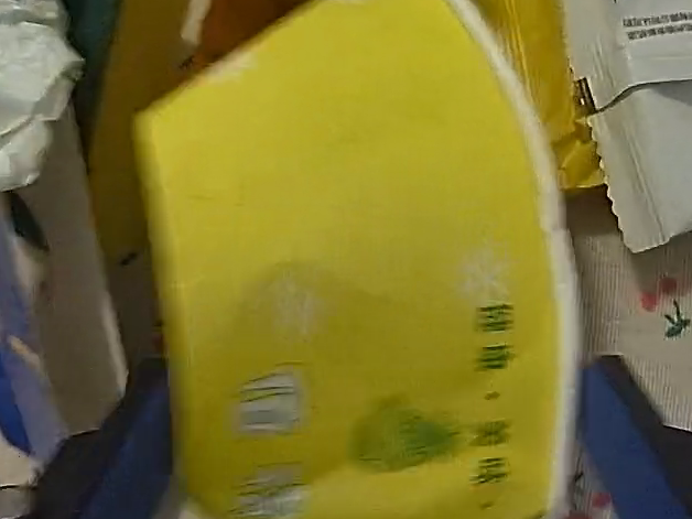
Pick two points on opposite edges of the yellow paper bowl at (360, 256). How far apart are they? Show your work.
True size ~ 7.0 cm
Edges: (158, 294), (570, 237)
Size in the image = sqrt((570 - 158)**2 + (294 - 237)**2) = 416 px
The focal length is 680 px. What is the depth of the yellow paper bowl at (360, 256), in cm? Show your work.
Depth = focal length * true size / size in the image = 680 * 7.0 / 416 = 11.4 cm
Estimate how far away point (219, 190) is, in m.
0.11
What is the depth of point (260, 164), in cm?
11.1
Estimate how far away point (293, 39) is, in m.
0.12
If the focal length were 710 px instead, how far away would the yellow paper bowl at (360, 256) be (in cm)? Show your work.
Depth = focal length * true size / size in the image = 710 * 7.0 / 416 = 11.9 cm
